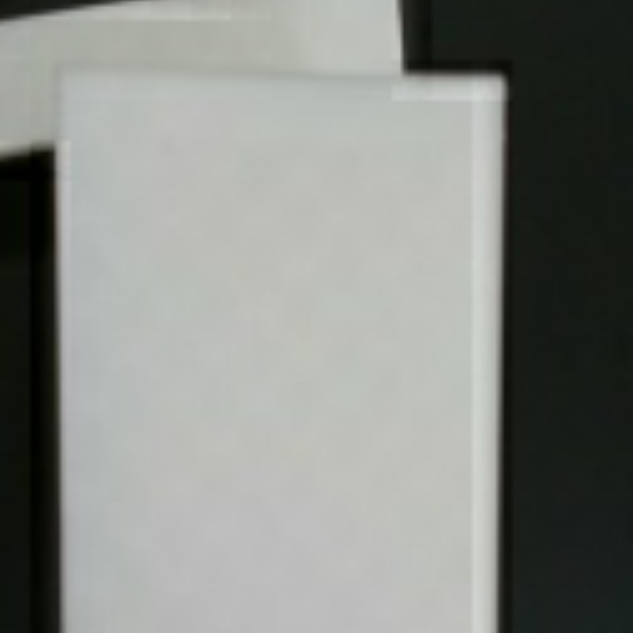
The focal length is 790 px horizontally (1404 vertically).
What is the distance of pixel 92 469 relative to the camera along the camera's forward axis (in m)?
0.099

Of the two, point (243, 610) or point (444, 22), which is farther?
point (444, 22)

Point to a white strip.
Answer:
(52, 82)

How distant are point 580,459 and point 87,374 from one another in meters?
0.220

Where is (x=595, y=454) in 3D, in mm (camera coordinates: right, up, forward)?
(99, -28, 280)

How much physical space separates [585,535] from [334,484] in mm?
204

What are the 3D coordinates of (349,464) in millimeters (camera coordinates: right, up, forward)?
(4, -11, 103)

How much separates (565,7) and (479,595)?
194 mm

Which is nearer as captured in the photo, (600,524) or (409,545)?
(409,545)

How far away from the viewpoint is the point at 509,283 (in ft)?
0.896

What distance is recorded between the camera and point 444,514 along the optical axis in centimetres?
10.5

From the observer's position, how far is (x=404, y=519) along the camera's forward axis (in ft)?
0.342

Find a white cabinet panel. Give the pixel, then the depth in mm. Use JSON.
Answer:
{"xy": [278, 384], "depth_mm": 101}

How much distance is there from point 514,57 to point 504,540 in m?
0.094

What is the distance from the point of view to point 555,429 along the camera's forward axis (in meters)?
0.278

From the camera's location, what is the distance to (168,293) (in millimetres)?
99

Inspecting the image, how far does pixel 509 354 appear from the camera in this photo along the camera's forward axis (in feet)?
0.902

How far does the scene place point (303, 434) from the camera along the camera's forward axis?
102mm

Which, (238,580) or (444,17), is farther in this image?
(444,17)
